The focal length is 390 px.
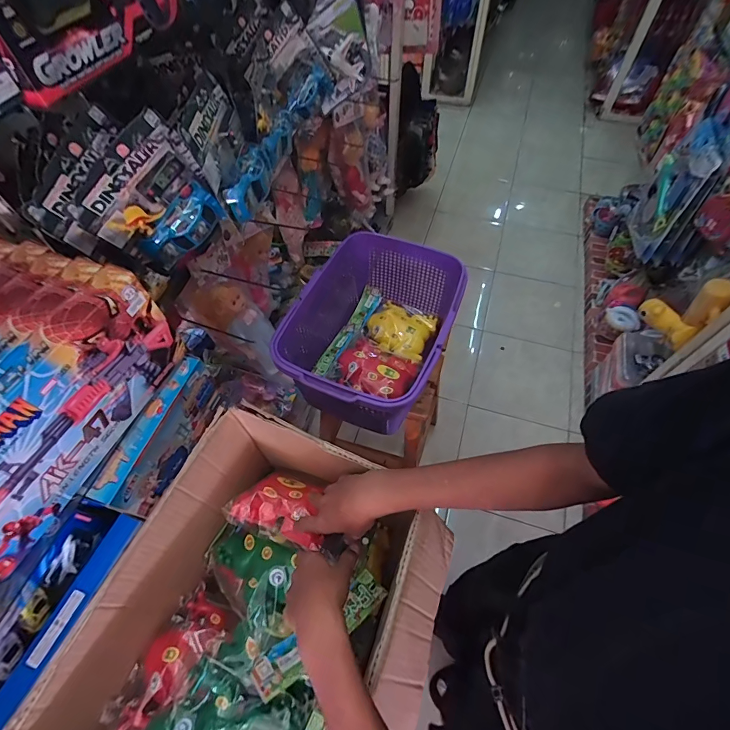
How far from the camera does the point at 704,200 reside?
3.724ft

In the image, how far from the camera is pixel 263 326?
113.1 cm

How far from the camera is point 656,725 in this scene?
199 mm

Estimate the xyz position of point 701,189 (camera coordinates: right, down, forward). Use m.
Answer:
(0.974, -0.508, 1.120)

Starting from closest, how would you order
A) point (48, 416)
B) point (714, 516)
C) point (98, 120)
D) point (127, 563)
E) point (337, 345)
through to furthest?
point (714, 516)
point (127, 563)
point (48, 416)
point (98, 120)
point (337, 345)

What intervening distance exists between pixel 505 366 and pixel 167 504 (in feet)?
5.21

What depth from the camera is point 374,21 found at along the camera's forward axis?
1101 millimetres

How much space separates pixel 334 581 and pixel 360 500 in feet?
0.28

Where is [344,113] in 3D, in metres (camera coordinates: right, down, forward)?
(-0.073, -0.905, 1.393)

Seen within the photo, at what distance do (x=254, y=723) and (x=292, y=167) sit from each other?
4.420ft

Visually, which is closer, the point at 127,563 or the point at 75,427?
the point at 127,563

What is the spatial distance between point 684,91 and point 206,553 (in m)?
2.09

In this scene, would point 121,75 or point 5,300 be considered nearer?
point 5,300

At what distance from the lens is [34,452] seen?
499 mm

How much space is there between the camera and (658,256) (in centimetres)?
136.5

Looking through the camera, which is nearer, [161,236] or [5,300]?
[5,300]

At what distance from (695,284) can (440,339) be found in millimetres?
1065

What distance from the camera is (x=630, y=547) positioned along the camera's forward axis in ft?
0.85

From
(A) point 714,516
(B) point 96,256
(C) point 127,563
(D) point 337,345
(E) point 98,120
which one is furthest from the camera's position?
(D) point 337,345

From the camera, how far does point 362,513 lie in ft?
1.41

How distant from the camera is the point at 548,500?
0.41 m

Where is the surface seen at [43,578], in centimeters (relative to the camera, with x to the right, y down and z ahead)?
(-52.7, 35.0, 63.5)

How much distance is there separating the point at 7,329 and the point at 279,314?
1158 millimetres
